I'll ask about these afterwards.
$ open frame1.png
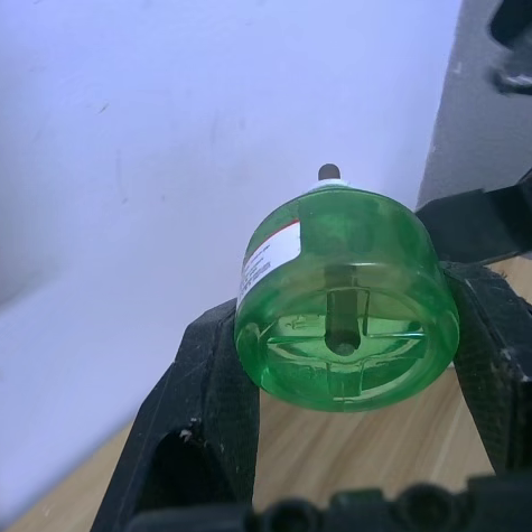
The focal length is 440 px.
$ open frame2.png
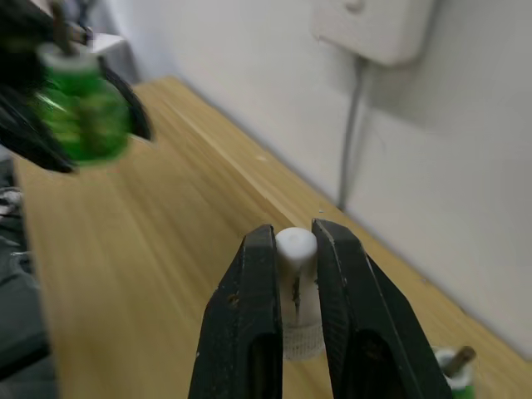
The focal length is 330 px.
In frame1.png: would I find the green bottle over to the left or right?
right

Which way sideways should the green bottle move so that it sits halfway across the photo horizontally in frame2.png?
right

